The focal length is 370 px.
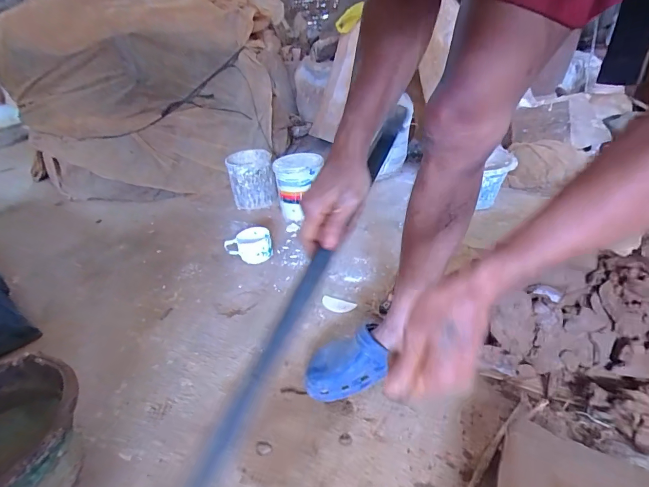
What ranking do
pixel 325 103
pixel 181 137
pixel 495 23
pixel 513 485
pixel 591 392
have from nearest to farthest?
pixel 495 23 < pixel 513 485 < pixel 591 392 < pixel 181 137 < pixel 325 103

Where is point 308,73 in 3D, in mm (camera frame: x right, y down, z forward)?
(-90, -936, 2037)

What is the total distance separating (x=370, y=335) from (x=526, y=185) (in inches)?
37.34

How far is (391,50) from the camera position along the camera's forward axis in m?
0.433

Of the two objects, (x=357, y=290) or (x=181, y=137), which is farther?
(x=181, y=137)

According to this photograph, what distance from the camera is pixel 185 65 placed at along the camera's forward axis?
1.423 meters

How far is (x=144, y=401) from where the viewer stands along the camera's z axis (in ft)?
2.315

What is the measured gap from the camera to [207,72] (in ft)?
4.876

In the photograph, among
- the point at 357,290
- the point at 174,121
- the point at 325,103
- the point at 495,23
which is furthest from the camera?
the point at 325,103

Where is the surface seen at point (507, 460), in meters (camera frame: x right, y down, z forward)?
(0.253, 0.300, 0.511)

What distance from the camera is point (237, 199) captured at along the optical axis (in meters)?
1.380

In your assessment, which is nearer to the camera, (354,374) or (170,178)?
(354,374)

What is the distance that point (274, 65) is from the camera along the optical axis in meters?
2.344

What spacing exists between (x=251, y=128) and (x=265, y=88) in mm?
206

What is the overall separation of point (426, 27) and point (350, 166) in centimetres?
18.4

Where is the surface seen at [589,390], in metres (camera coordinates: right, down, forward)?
(0.436, 0.242, 0.610)

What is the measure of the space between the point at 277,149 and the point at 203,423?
4.262ft

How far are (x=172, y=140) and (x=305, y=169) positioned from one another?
625 millimetres

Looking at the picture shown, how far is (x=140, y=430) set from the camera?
2.179 ft

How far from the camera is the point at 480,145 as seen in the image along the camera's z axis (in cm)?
49.3

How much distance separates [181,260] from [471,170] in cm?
87.8

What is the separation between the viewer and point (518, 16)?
0.423m

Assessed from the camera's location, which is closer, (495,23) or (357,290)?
(495,23)
